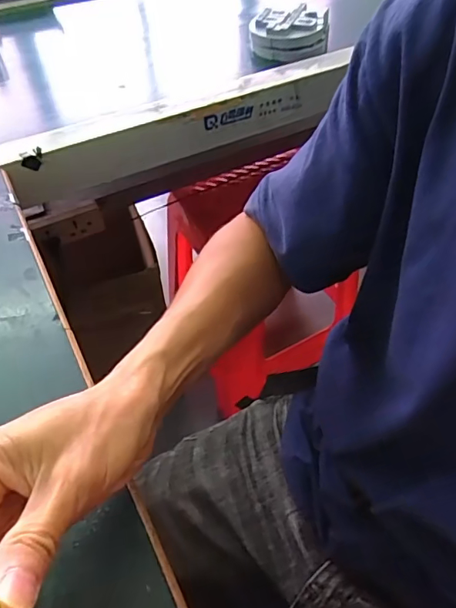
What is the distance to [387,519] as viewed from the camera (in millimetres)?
359

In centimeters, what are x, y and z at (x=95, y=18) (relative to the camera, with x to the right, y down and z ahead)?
(-24.4, -52.8, 88.8)

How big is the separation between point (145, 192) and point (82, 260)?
0.559ft

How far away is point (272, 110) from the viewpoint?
0.616 meters

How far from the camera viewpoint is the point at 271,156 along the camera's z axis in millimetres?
969

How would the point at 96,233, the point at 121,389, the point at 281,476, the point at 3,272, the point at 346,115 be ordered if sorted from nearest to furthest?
the point at 121,389 → the point at 346,115 → the point at 3,272 → the point at 281,476 → the point at 96,233

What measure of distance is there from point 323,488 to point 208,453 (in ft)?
0.487

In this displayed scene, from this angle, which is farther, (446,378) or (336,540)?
(336,540)

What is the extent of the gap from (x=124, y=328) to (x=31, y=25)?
543 millimetres

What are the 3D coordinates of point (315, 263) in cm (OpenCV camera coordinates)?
(6.8, -3.1, 36.9)

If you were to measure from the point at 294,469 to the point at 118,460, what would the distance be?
0.946 ft

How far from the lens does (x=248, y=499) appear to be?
0.479 meters

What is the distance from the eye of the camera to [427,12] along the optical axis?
0.786 feet

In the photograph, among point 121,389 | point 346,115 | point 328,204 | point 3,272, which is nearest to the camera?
point 121,389

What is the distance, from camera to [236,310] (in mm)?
365

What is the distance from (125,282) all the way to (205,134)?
0.338m

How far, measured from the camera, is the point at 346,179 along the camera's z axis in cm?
31.4

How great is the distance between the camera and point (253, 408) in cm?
56.5

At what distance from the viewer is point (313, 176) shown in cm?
33.3

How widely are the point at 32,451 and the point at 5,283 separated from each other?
216 mm

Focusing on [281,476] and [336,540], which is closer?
[336,540]

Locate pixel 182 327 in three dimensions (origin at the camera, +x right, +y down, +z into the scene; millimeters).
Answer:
(-30, 16, 319)

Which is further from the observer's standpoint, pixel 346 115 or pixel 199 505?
pixel 199 505
